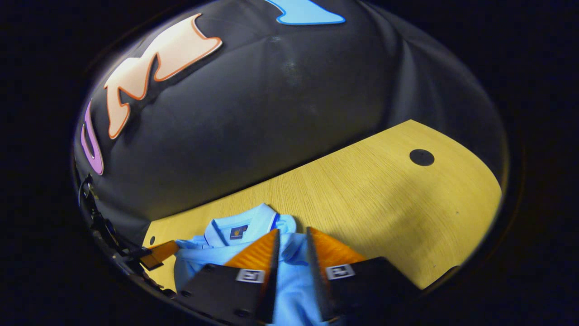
point (x=234, y=86)/point (x=378, y=232) farther from lens: Point (x=234, y=86).
measured depth of the collar at (x=237, y=229): 22 centimeters.
point (x=306, y=57) z-depth: 19 centimeters.
viewer distance to point (x=272, y=146): 28 centimeters.
the collar at (x=237, y=229) / point (x=234, y=86) distance: 28 centimeters.
point (x=327, y=218) camera depth: 19 centimeters.
closer to viewer point (x=296, y=170) vs point (x=322, y=199): Point (x=322, y=199).
Distance (point (x=322, y=199), point (x=378, y=232)): 11 centimeters.
